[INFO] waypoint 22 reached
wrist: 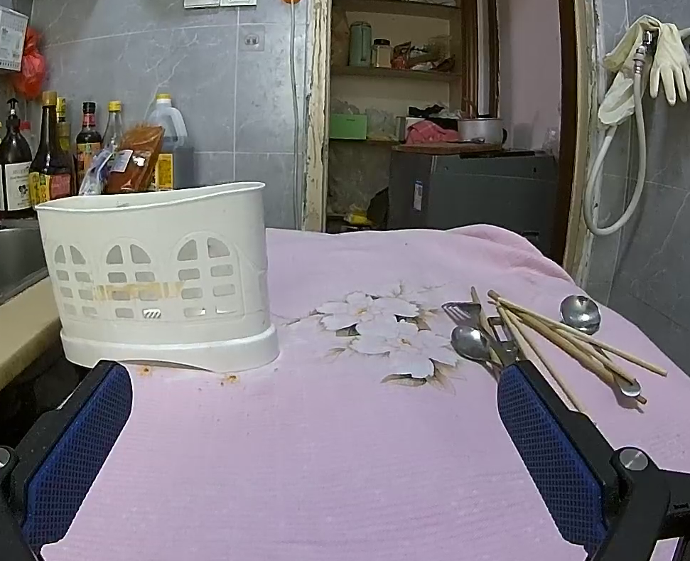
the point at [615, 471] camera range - 6.7 centimeters.
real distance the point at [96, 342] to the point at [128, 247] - 8.6 centimeters.
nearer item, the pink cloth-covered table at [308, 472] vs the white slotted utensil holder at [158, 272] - The pink cloth-covered table.
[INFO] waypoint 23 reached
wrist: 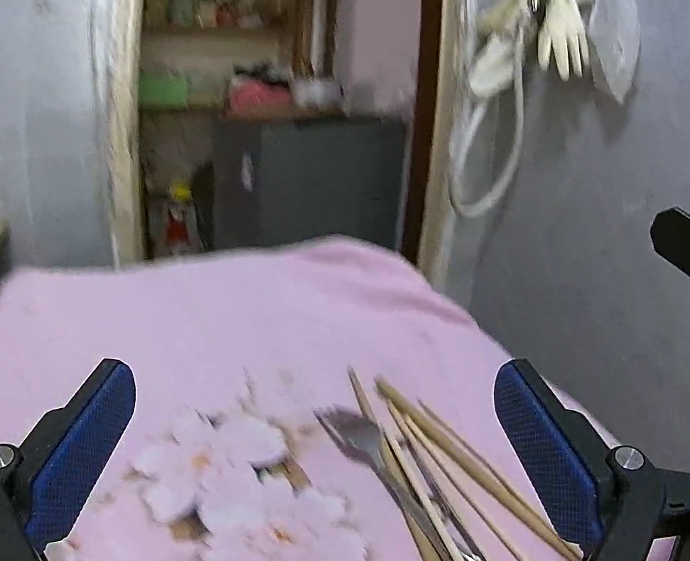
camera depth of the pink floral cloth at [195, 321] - 38.5 centimeters.
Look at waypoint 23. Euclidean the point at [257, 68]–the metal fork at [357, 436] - 193.5 centimeters.
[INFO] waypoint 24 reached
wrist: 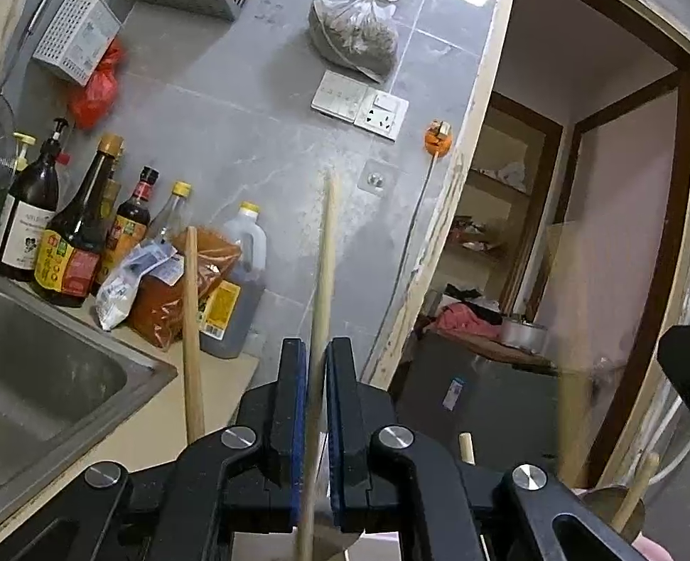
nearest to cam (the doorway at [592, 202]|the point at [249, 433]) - The point at [249, 433].
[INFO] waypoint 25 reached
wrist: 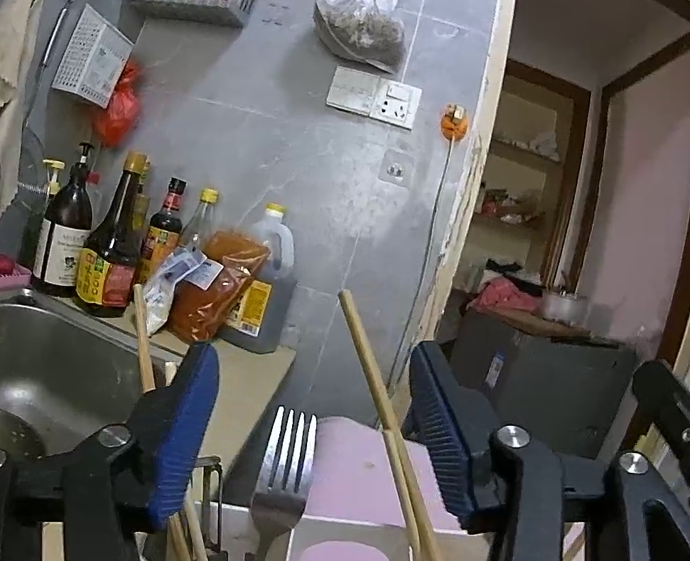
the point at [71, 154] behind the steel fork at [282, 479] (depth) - 50.3 centimeters.
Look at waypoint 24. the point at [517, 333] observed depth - 154.8 centimeters.
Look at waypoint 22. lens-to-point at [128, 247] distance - 26.7 centimeters.
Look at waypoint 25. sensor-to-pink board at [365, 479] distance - 42.0 centimeters.
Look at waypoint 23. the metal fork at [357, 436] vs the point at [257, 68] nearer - The metal fork at [357, 436].
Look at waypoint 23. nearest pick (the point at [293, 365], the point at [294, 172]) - The point at [293, 365].
